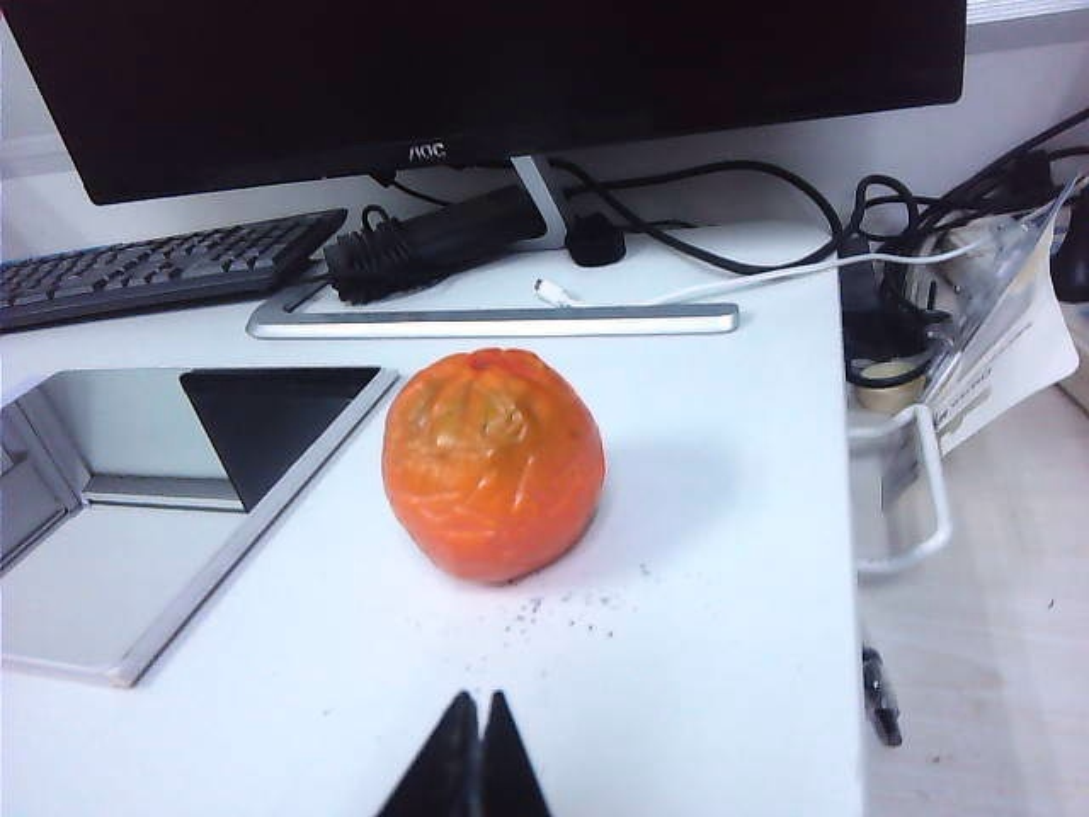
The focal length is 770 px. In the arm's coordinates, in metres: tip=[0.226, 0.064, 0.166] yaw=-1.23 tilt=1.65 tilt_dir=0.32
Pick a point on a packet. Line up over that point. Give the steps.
Packet: pixel (996, 348)
Where the gripper would land: below the image
Offset right in the image ≈ 0.174 m
Offset up in the image ≈ 0.227 m
Image right, in the arm's axes = (cos(yaw), sin(yaw)) = (cos(-1.23), sin(-1.23)) = (0.334, -0.942)
Image up, in the arm's axes = (-sin(yaw), cos(yaw)) = (0.942, 0.334)
Move = offset right × image right + offset up × image up = 0.174 × (0.334, -0.942) + 0.227 × (0.942, 0.334) = (0.272, -0.088) m
Goal = tip + move = (0.226, 0.064) + (0.272, -0.088) = (0.498, -0.024) m
Distance to move = √(0.272² + (-0.088)²) = 0.286 m
Lined up to begin with (within 0.02 m)? 0.286 ≥ 0.02, so no
